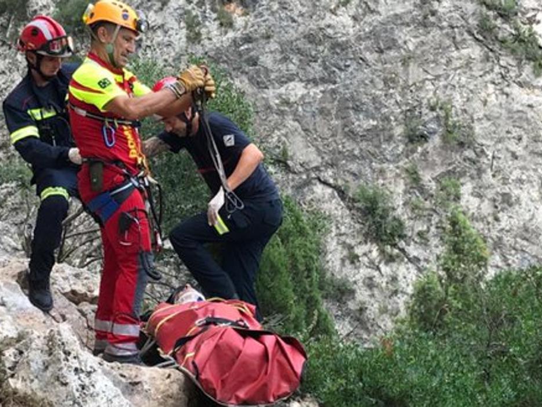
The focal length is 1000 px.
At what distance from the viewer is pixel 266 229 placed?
562 centimetres

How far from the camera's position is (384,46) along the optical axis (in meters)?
21.4

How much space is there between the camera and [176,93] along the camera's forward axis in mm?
4718

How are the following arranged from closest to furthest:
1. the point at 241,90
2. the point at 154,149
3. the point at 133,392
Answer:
the point at 133,392, the point at 154,149, the point at 241,90

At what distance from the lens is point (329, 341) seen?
5793 mm

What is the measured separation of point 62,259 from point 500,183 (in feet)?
42.9

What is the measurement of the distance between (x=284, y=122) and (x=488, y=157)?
419 centimetres

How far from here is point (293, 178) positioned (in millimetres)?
19975

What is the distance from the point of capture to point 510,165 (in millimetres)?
20166

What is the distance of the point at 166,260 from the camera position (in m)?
13.3

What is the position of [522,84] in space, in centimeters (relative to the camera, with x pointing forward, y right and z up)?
(2097, 528, 249)

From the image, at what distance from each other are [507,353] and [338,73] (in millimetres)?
14906

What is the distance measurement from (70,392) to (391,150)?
17.0m

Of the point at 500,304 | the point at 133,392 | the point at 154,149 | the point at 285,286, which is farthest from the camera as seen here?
the point at 285,286

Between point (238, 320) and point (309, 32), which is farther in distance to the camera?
point (309, 32)

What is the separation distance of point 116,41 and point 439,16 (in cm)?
1754

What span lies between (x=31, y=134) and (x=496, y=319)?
4.09m

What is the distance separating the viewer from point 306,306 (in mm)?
12248

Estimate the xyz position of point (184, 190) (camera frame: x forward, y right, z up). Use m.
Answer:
(12.56, -1.10, 0.17)

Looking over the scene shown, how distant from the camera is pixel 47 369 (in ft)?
12.8

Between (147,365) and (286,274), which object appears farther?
(286,274)

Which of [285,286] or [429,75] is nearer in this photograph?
[285,286]

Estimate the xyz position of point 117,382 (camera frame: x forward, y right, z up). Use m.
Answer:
(4.39, -0.68, -0.79)
